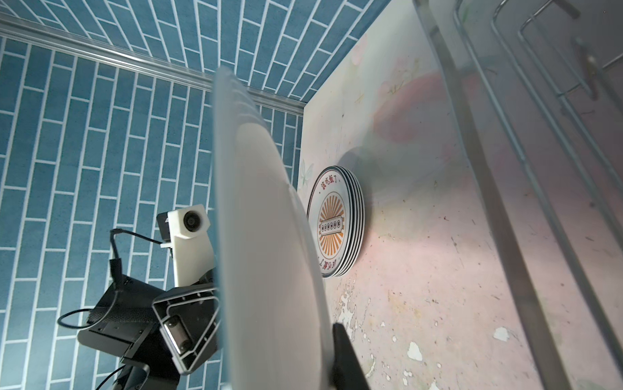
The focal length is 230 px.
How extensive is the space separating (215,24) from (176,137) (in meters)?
0.299

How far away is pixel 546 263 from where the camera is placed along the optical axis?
0.155 metres

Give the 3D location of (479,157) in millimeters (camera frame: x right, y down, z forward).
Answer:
(155, -32, 209)

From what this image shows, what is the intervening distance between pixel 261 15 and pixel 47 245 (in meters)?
0.679

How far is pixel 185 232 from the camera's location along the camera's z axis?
0.755 ft

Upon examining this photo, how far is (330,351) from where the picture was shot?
73 mm

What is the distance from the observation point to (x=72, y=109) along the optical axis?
0.577 meters

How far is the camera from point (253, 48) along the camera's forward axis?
554 millimetres

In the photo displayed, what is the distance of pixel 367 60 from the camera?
0.411 m

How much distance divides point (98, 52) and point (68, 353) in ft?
2.234

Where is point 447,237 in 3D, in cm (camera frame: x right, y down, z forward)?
(13.9, 4.1, 22.7)

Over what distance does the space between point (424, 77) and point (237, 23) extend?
1.335 feet

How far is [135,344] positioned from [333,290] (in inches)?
11.82

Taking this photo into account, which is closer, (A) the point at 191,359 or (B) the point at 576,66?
(B) the point at 576,66

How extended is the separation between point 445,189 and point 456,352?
0.146 m

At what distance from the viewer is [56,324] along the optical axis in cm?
52.8

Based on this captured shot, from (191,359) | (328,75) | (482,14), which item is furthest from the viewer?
(328,75)

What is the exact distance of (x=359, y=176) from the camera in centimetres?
39.3

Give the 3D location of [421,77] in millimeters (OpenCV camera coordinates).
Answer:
(138, -137, 289)

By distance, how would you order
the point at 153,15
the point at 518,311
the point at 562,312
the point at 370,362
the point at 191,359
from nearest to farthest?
1. the point at 562,312
2. the point at 518,311
3. the point at 191,359
4. the point at 370,362
5. the point at 153,15

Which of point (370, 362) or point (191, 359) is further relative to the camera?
point (370, 362)

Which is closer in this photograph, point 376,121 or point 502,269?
point 502,269

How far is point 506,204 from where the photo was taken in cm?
18.3
